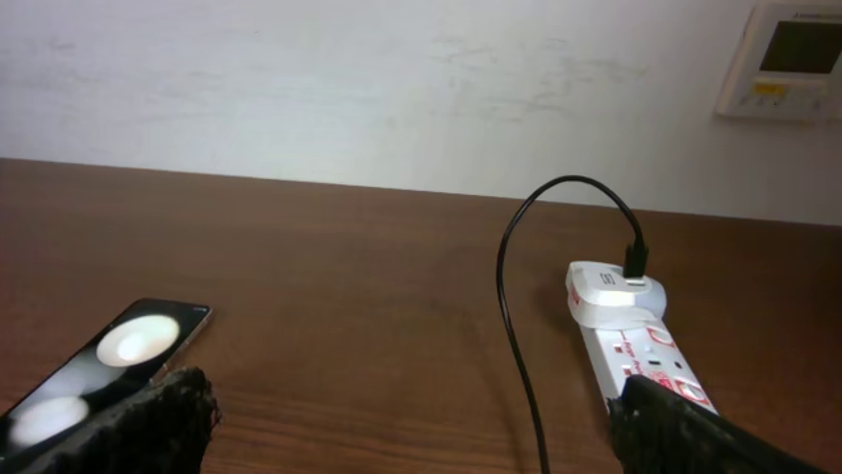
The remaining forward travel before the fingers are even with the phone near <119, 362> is 17.1 centimetres.
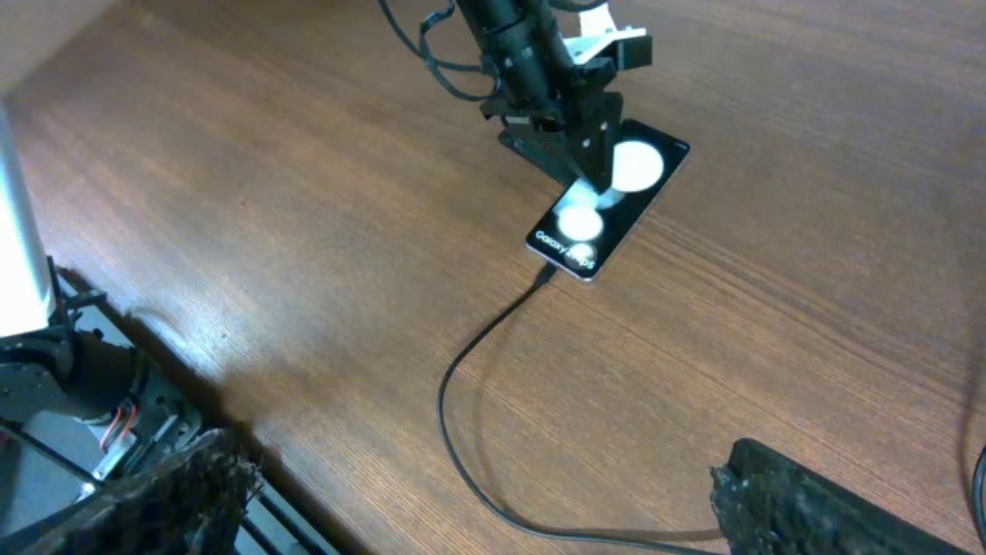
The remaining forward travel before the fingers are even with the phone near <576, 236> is 34.1 centimetres.
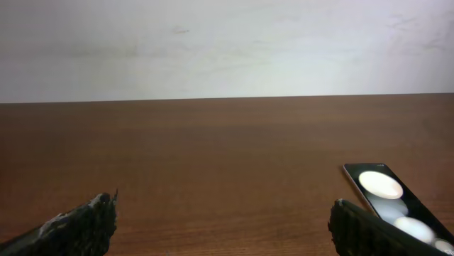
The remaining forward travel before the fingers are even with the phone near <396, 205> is 15.8 centimetres.
